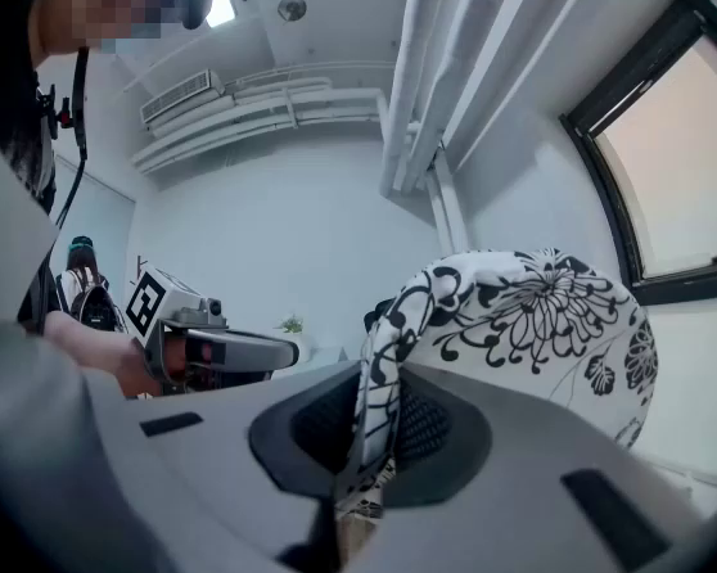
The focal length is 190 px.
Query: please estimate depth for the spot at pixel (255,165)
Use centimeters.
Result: 153
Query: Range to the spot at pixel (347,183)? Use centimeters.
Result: 152
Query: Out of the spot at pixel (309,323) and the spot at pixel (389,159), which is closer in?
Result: spot at pixel (389,159)
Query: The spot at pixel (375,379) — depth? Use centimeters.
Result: 8
